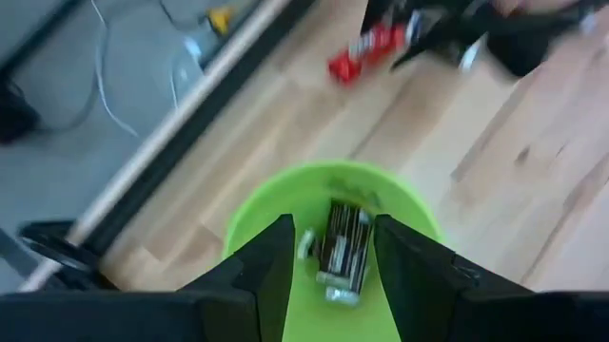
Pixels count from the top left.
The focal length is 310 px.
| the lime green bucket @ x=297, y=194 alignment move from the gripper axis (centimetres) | left 1.9, down 4.7 |
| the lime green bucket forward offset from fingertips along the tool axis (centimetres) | 13.7 |
